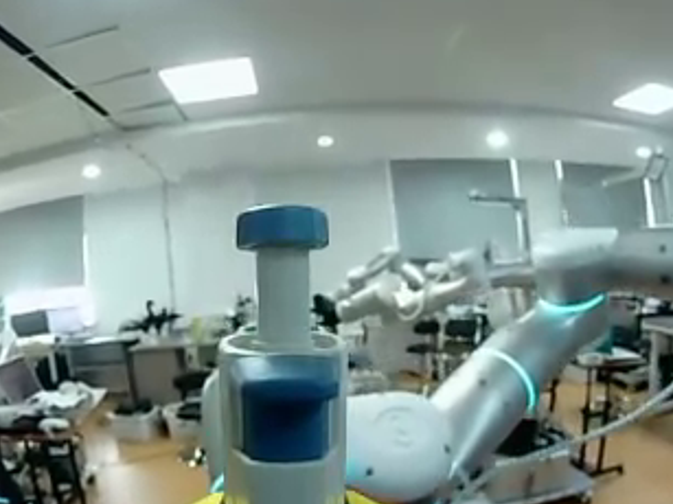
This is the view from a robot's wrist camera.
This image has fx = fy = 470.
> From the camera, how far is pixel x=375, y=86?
137.2 inches.
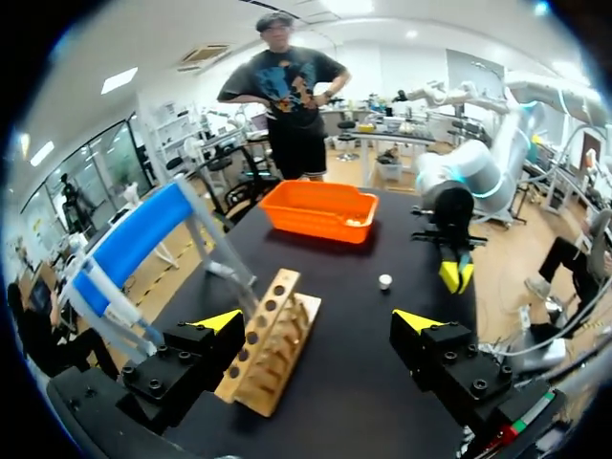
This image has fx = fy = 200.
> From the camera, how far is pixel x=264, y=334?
10.2 inches.
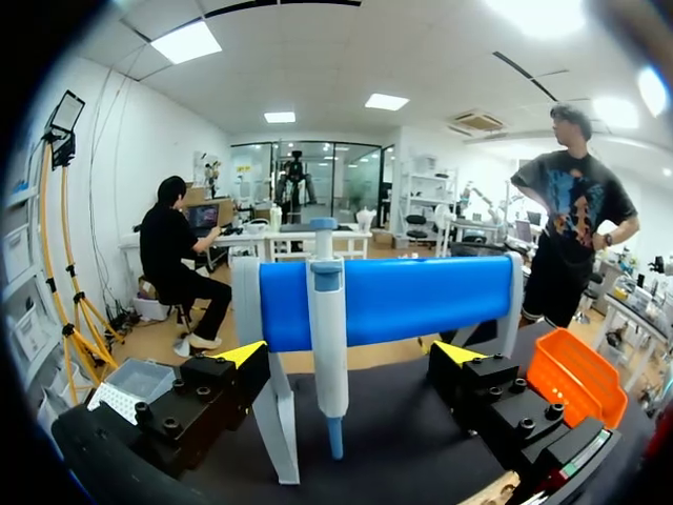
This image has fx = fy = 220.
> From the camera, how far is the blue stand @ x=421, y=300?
7.1 inches.
